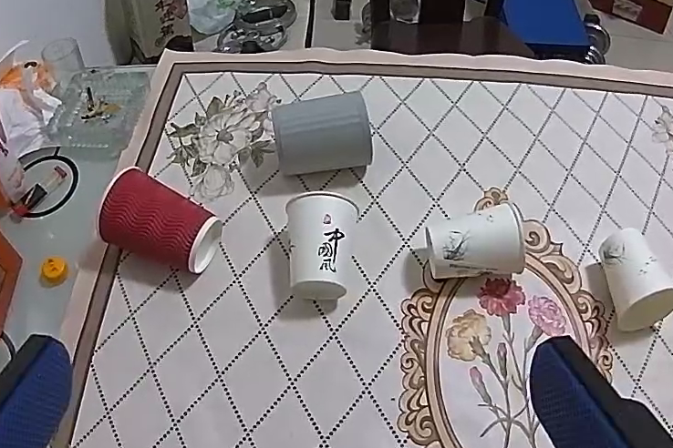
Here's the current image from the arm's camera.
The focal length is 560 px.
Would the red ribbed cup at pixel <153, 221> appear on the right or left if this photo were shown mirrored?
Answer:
right
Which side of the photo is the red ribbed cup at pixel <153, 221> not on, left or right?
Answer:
right
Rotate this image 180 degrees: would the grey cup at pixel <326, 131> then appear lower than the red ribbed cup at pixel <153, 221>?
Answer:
yes
